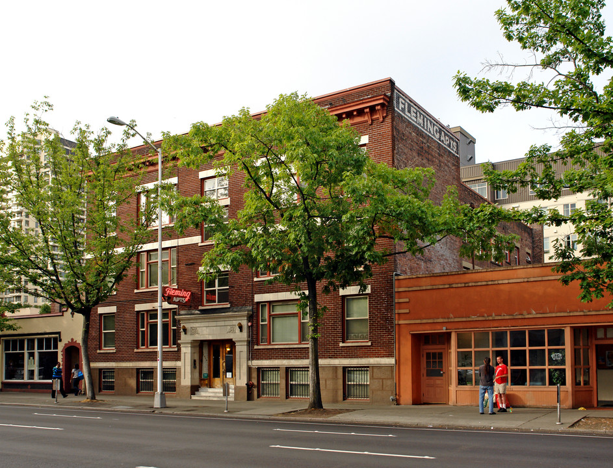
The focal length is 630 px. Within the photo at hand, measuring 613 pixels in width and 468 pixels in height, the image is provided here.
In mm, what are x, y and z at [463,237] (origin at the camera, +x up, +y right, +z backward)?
(-121, 5306, -21500)

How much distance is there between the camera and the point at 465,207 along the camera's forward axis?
1808 centimetres

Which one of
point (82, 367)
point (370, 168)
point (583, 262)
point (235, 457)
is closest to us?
point (235, 457)

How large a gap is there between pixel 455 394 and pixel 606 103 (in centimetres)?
1188

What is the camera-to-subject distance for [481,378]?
19.5 metres

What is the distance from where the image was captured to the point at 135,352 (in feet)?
104

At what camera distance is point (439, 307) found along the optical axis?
2314 cm

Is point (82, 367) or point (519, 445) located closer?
point (519, 445)

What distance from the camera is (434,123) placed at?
29906 millimetres

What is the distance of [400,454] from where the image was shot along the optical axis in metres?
11.8

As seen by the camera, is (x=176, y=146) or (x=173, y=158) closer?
(x=176, y=146)

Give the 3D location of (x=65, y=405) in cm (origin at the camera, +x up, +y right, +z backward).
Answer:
(-732, -1030, -2711)

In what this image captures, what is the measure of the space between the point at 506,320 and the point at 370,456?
39.0 feet

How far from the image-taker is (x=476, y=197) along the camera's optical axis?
36188mm

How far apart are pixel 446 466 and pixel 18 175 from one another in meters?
23.5

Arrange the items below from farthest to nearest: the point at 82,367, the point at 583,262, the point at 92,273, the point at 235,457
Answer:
the point at 82,367 → the point at 92,273 → the point at 583,262 → the point at 235,457

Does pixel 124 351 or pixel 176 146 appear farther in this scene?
pixel 124 351

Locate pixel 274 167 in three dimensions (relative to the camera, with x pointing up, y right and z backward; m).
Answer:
(2.21, -1.06, -21.08)

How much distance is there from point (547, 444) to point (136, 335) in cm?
2316

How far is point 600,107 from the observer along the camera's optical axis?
1483 centimetres

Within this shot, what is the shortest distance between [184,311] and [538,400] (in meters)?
16.2

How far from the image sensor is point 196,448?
13.1 m

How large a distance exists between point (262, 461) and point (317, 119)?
12.4 m
